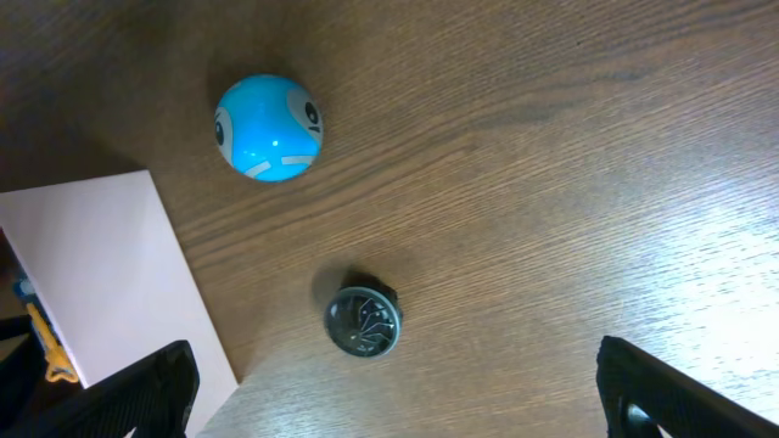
Operator: Camera's-eye view: which sideways move, right or left, would carry the gripper clear of the blue ball?
Robot: right
Operator: If the picture were flipped upside down, would the blue ball be above the black disc?
Robot: no
Operator: In a coordinate system for this image where y increases upward, would the blue ball get a lower y value than the black disc?
Robot: no
Operator: If I slice the image with a vertical cut through the gripper, which piece, left or right, would not contain the blue ball?
Robot: right
